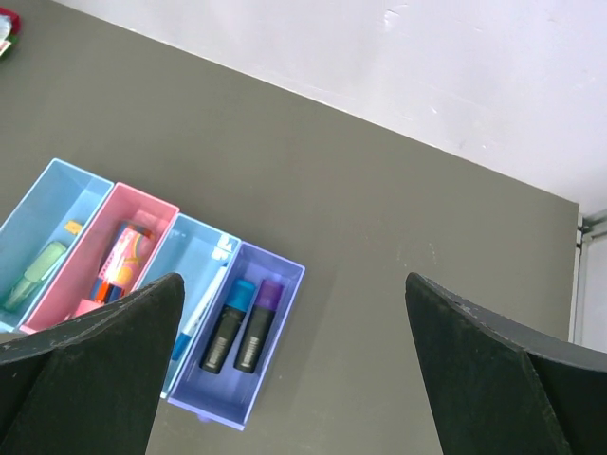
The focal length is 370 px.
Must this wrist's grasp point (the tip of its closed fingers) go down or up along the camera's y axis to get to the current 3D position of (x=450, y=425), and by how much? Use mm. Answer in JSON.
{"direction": "down", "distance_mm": 36}

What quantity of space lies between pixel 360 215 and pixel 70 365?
44.9 cm

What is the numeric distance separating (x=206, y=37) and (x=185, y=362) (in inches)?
16.80

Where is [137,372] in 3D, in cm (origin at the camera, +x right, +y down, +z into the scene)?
(-4.8, 4.1, 10.7)

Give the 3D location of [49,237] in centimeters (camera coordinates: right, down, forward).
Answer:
(-30.0, 0.8, 43.4)

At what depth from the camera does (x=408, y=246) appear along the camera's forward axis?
500mm

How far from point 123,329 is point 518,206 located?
58.1 centimetres

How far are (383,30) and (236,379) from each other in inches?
16.73

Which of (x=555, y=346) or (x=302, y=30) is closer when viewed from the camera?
(x=555, y=346)

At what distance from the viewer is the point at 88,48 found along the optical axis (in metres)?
0.526

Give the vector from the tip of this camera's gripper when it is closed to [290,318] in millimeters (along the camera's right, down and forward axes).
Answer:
(-12, 85, 300)

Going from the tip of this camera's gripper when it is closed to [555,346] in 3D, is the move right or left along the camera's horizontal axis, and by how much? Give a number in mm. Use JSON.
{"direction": "right", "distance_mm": 58}

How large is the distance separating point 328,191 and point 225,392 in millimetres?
280

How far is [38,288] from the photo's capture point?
41.2cm

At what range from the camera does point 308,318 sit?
1.482 ft

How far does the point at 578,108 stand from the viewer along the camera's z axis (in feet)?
1.379

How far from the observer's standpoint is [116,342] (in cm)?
9.4

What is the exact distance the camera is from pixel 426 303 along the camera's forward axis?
127 mm

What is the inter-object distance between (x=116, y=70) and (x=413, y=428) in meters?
0.611

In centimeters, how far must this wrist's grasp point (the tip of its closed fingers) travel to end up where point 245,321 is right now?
30.6

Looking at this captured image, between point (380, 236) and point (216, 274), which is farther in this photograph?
point (380, 236)

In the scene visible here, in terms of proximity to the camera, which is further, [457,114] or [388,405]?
[457,114]

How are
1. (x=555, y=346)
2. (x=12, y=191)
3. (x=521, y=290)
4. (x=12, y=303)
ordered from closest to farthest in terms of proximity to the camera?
(x=555, y=346)
(x=12, y=303)
(x=12, y=191)
(x=521, y=290)

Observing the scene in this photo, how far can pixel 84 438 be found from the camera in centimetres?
8.1

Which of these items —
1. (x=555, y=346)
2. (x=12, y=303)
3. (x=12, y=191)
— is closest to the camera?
(x=555, y=346)

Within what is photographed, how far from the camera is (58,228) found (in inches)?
17.27

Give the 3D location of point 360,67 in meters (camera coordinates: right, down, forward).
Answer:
(0.073, -0.208, 0.472)
